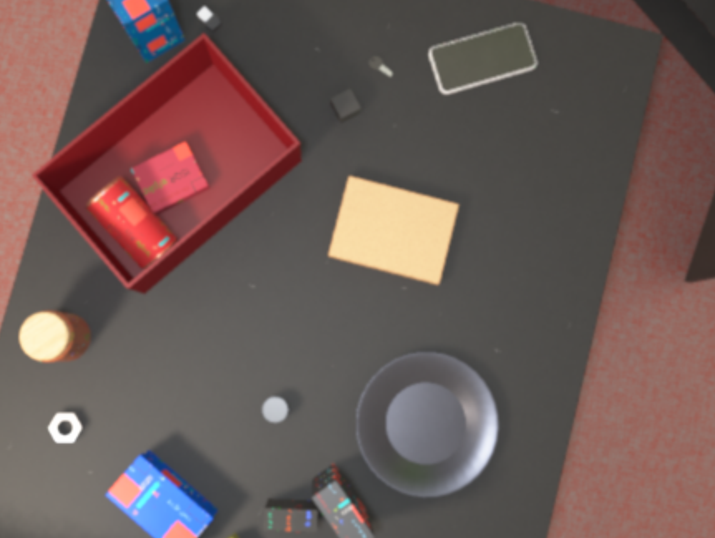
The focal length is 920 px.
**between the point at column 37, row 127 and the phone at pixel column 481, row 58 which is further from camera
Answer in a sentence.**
The more distant is the point at column 37, row 127.

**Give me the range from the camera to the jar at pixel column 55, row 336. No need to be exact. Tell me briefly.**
About 4 ft from the camera.

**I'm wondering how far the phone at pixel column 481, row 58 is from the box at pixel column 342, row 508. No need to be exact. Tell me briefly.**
Close to 2 ft.

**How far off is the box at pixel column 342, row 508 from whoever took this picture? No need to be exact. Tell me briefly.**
About 4 ft.

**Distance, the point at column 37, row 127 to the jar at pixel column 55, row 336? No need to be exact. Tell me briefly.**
Roughly 4 ft.

